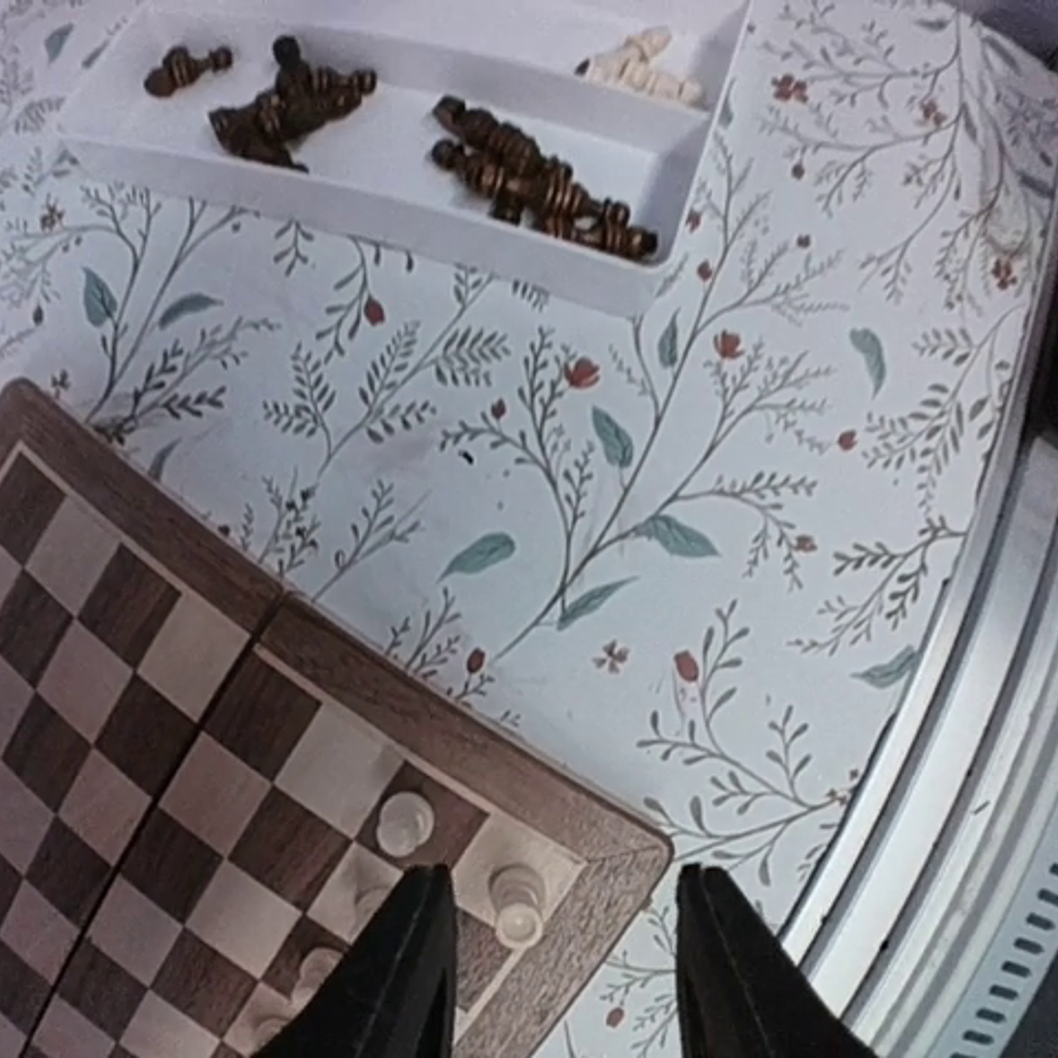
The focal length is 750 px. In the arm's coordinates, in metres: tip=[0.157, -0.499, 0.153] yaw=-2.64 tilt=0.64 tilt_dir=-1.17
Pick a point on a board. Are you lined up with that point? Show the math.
Board: pixel (137, 759)
Where the gripper would land if it went straight down: (537, 774)
Offset right in the image ~ -0.128 m
Offset up in the image ~ -0.003 m
Image right, in the arm's axes = (cos(yaw), sin(yaw)) = (cos(-2.64), sin(-2.64)) = (-0.877, -0.481)
Image up, in the arm's axes = (-sin(yaw), cos(yaw)) = (0.481, -0.877)
Move = offset right * image right + offset up * image up = -0.128 * (-0.877, -0.481) + (-0.003) * (0.481, -0.877) = (0.111, 0.064) m
Target = tip + move = (0.157, -0.499) + (0.111, 0.064) = (0.268, -0.435) m
Length of the move = sqrt(0.111**2 + 0.064**2) = 0.128 m
Lined up (within 0.02 m)? 0.128 >= 0.02, so no
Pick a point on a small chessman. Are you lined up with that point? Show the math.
Small chessman: pixel (177, 71)
Where the gripper would land if it went straight down: (537, 774)
Offset right in the image ~ -0.166 m
Offset up in the image ~ 0.282 m
Image right, in the arm's axes = (cos(yaw), sin(yaw)) = (cos(-2.64), sin(-2.64)) = (-0.877, -0.481)
Image up, in the arm's axes = (-sin(yaw), cos(yaw)) = (0.481, -0.877)
Move = offset right * image right + offset up * image up = -0.166 * (-0.877, -0.481) + 0.282 * (0.481, -0.877) = (0.281, -0.167) m
Target = tip + move = (0.157, -0.499) + (0.281, -0.167) = (0.438, -0.666) m
Length of the move = sqrt(0.281**2 + (-0.167)**2) = 0.327 m
Lined up (within 0.02 m)? 0.327 >= 0.02, so no
